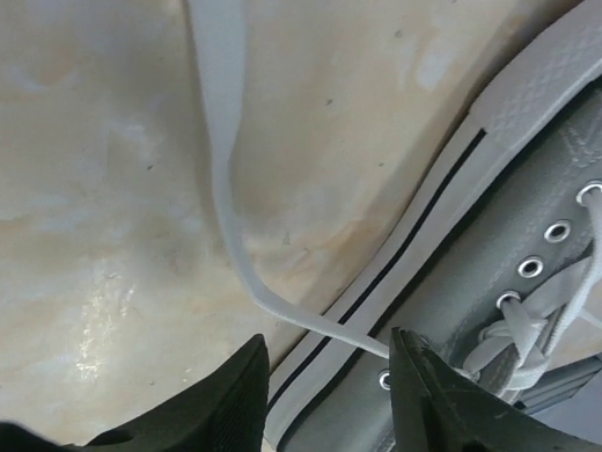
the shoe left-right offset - 56 millimeters to the right.
